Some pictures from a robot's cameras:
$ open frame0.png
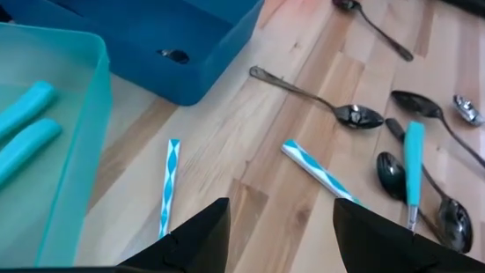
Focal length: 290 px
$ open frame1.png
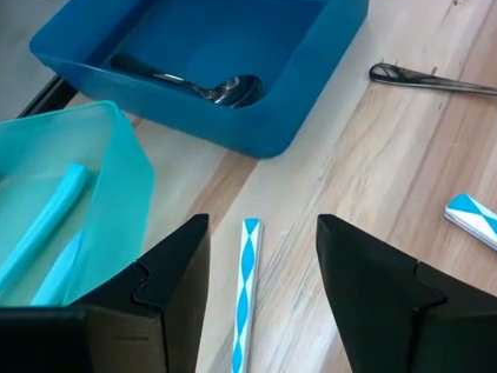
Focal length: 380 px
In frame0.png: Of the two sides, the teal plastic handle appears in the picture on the left.
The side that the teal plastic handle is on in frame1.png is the left.
